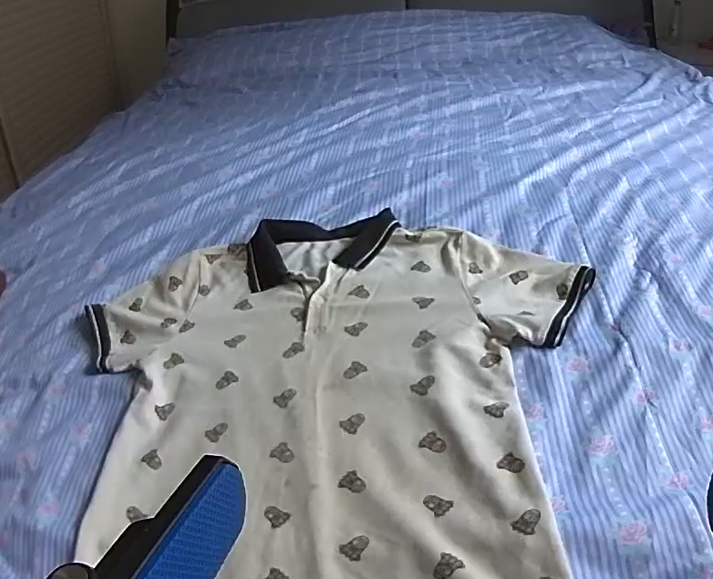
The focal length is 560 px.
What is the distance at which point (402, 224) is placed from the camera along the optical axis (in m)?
0.682

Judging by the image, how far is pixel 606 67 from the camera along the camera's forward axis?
1.349m

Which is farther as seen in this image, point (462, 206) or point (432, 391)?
point (462, 206)

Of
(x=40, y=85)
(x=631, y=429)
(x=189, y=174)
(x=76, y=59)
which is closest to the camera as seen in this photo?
(x=631, y=429)

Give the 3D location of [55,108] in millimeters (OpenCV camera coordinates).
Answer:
(-1247, -704, 1950)

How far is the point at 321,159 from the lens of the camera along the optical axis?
888mm

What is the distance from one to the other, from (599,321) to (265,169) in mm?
584

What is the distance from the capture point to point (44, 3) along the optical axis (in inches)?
69.21

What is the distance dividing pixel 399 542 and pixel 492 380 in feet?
0.549

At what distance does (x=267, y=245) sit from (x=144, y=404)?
0.773 ft

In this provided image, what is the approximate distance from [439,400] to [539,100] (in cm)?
83.1

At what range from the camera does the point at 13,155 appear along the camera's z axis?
171.4 cm

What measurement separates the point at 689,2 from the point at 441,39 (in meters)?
1.390

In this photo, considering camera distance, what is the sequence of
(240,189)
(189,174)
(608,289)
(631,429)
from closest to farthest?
(631,429) < (608,289) < (240,189) < (189,174)

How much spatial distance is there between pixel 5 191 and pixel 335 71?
1236mm

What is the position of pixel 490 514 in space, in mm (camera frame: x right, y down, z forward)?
(90, 160, 369)

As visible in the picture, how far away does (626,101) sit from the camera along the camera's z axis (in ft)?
3.526

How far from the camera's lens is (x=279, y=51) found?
5.344 feet

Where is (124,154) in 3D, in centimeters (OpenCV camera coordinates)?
(-49.5, -27.3, 108.4)

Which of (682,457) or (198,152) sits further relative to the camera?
(198,152)

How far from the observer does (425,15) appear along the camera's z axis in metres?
1.717

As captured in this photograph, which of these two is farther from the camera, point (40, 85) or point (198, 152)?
point (40, 85)

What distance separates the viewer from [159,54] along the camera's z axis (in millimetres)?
2358
